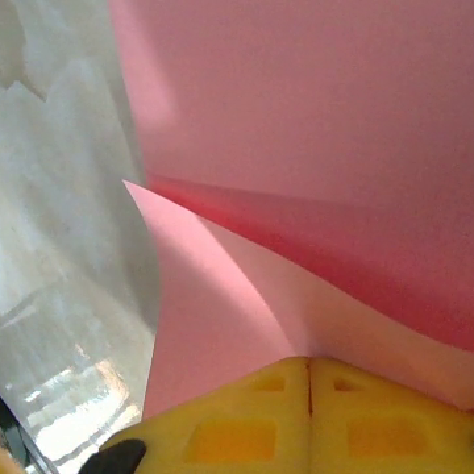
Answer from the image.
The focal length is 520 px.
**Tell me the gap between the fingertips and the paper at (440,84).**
61 millimeters

